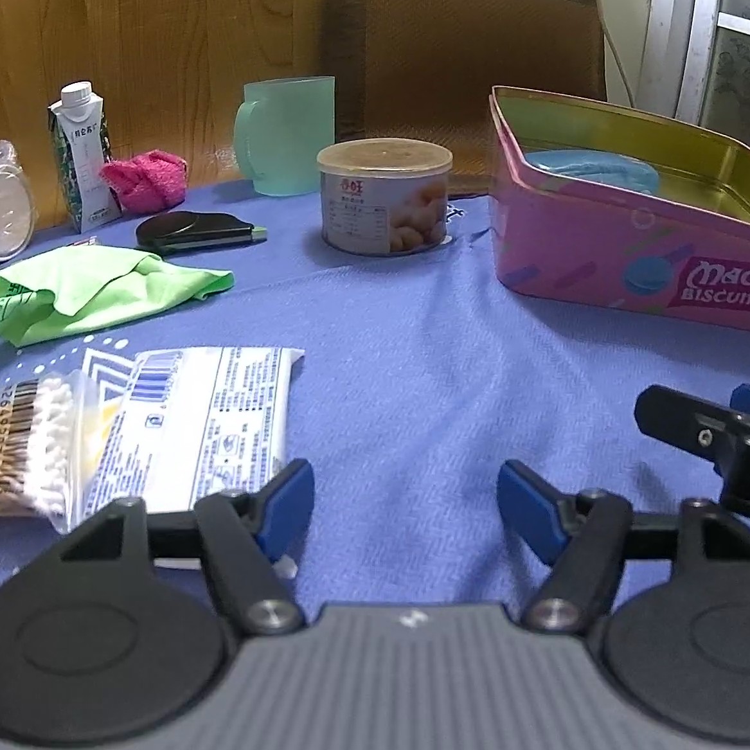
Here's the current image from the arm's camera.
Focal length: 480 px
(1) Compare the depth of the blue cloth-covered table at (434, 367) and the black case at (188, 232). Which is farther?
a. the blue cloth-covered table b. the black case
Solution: b. the black case
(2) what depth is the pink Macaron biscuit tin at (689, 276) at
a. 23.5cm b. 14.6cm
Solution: a. 23.5cm
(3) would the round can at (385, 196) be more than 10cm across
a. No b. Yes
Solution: a. No
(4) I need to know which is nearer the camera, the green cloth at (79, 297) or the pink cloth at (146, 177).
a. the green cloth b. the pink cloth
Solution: a. the green cloth
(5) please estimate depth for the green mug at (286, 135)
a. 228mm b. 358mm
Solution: b. 358mm
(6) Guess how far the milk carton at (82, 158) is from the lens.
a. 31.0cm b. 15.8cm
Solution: a. 31.0cm
